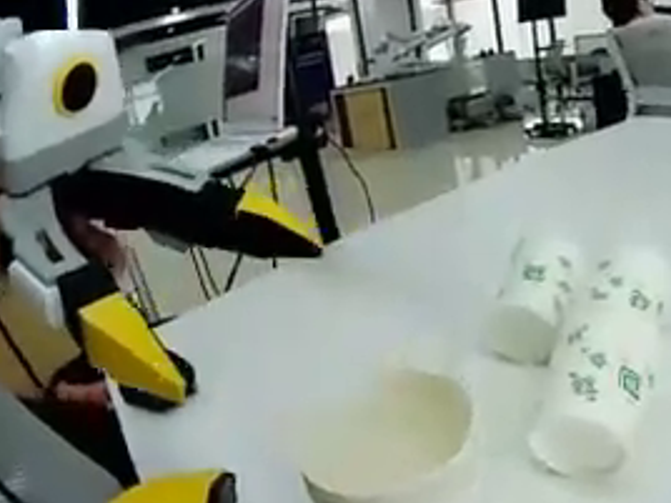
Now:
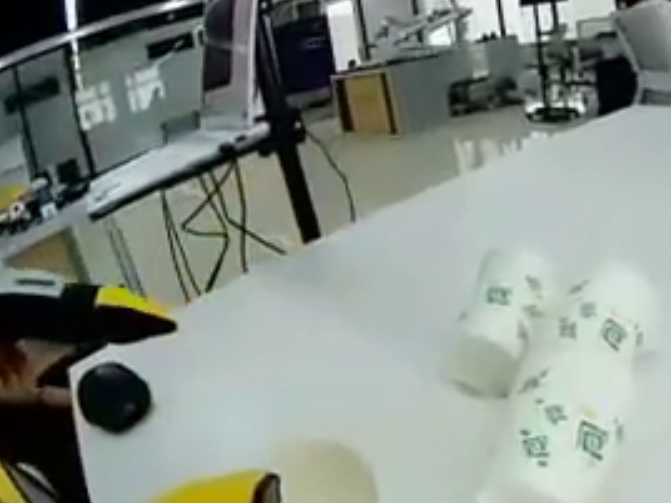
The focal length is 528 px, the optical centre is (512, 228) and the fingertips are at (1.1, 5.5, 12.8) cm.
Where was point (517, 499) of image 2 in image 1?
[569, 434]
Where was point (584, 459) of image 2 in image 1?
[625, 397]
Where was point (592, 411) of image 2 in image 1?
[629, 358]
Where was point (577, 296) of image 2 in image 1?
[605, 271]
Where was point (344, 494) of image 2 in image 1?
[432, 412]
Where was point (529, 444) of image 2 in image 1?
[578, 384]
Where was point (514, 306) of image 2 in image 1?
[549, 282]
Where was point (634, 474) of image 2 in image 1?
[665, 423]
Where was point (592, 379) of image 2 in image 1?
[627, 329]
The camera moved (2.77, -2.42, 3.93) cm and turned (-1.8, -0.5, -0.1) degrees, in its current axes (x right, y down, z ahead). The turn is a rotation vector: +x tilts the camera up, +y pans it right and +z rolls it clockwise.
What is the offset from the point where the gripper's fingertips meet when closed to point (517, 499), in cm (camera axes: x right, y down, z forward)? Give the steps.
Same point in image 1: (569, 434)
Lens distortion: too large to triangulate
Depth by eye ≈ 20.9 cm
Right of the camera ≈ 0.2 cm
Down from the camera ≈ 11.8 cm
From the fingertips = (right, down, depth) - fingertips = (0.2, 11.8, 20.9) - (1.1, 5.5, 12.8) = (-0.9, 6.3, 8.1) cm
Would closing now pinch that exact spot? no
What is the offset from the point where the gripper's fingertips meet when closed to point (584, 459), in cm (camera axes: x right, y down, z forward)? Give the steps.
Same point in image 1: (625, 397)
Lens distortion: too large to triangulate
Depth by eye ≈ 21.7 cm
Right of the camera ≈ 3.2 cm
Down from the camera ≈ 10.2 cm
From the fingertips = (right, down, depth) - fingertips = (3.2, 10.2, 21.7) - (1.1, 5.5, 12.8) = (2.1, 4.7, 8.9) cm
Would closing now pinch that exact spot? no
